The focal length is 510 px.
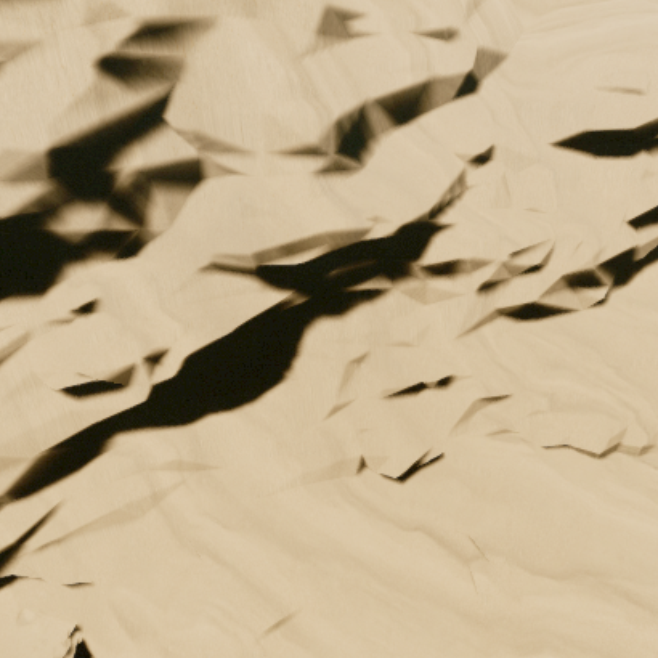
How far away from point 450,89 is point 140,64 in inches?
225

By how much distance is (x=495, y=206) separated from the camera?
1050 cm

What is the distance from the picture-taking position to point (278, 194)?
8302mm

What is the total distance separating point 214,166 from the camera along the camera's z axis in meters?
8.25

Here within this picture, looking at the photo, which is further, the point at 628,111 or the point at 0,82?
the point at 628,111

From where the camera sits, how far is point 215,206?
27.6 feet

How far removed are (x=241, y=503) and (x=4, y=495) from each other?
4551 millimetres

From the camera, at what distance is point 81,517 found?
998 cm

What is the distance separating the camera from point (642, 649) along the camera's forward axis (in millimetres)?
8920

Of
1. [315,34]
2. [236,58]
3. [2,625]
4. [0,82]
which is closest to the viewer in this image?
[0,82]

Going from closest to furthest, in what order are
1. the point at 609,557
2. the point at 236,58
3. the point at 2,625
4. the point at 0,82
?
the point at 0,82
the point at 236,58
the point at 609,557
the point at 2,625

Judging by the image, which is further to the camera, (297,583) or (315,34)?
(297,583)

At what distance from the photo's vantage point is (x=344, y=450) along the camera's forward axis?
35.8ft

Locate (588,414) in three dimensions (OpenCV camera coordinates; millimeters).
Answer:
(5390, 1810, 10848)

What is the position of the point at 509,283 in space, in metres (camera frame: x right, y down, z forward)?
(3.70, -0.93, 10.76)

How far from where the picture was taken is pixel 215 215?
841 cm

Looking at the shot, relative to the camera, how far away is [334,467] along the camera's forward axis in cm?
1105

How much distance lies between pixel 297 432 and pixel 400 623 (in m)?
4.35

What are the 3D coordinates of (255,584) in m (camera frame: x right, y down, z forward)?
(-1.49, 5.18, 10.16)

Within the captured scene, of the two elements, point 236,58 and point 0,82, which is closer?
point 0,82

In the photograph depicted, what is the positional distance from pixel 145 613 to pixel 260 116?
9.61 metres

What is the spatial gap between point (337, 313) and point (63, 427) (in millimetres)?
5614

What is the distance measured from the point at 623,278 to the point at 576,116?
4.03 m
